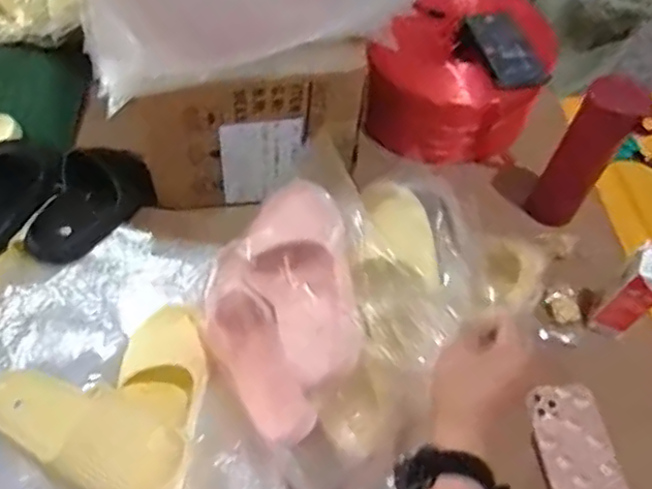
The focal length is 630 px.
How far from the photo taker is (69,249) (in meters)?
0.784

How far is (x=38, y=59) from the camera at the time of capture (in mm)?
1021

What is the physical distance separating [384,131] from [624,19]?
1.693ft

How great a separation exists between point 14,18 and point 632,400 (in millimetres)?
1155

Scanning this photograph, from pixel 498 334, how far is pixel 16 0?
1.027m

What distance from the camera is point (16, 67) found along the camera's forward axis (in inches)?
40.35

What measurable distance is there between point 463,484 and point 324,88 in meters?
0.469

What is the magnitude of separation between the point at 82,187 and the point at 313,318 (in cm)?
42.9

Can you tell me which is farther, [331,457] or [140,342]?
[140,342]

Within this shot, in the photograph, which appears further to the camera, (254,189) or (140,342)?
(254,189)

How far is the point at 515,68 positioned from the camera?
923 mm

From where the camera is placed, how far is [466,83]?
922 mm

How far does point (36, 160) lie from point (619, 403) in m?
0.854

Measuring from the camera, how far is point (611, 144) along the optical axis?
31.96 inches

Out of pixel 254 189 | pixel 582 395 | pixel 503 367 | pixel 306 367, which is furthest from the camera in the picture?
pixel 254 189

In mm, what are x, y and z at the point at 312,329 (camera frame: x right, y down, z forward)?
(-15, 81, 607)

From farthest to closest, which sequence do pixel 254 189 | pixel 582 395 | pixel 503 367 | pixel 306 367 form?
pixel 254 189
pixel 582 395
pixel 306 367
pixel 503 367

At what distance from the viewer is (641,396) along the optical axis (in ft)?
3.040

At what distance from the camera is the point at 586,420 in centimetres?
76.6

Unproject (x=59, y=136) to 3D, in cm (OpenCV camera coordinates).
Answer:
(-43.4, -17.6, 97.7)

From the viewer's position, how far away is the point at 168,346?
27.51 inches

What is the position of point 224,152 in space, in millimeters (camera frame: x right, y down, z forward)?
(-134, -121, 819)
